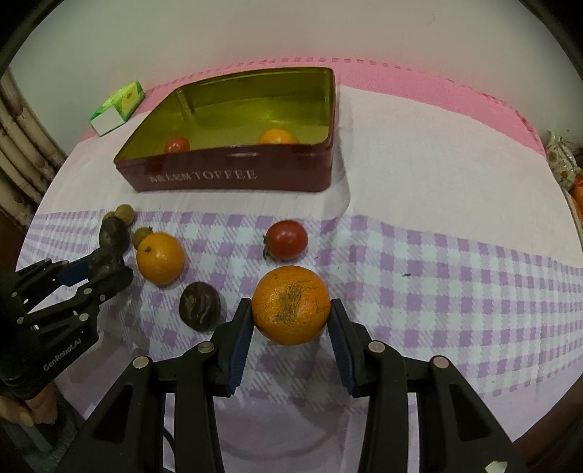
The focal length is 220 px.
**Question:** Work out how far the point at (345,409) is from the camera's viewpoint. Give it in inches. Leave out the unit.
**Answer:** 4

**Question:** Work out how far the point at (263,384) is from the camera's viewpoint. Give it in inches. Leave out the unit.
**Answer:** 5

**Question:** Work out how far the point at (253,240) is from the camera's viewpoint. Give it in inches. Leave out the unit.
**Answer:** 7

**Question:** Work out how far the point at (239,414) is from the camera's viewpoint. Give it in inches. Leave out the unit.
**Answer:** 5

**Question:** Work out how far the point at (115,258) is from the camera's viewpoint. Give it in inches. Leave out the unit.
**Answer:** 6

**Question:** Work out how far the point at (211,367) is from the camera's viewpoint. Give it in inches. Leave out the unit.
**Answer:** 3

